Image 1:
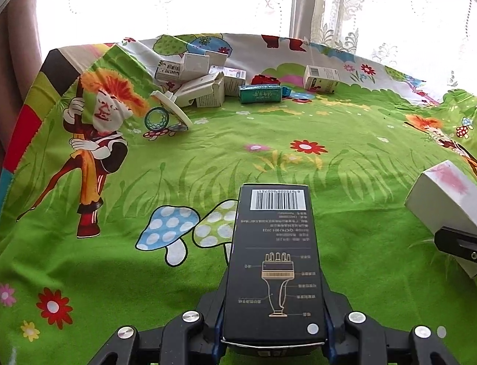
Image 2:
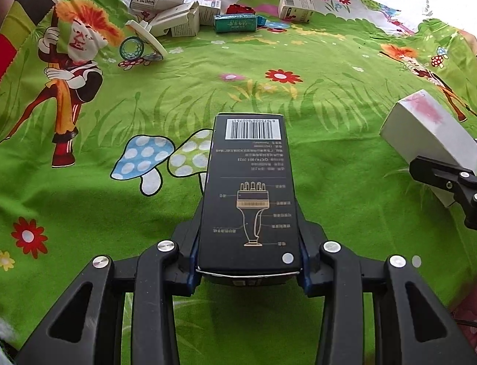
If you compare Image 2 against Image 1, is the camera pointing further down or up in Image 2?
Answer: Down.
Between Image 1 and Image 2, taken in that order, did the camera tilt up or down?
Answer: Down.
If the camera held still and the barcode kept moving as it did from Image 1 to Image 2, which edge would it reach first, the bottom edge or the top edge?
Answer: The top edge.
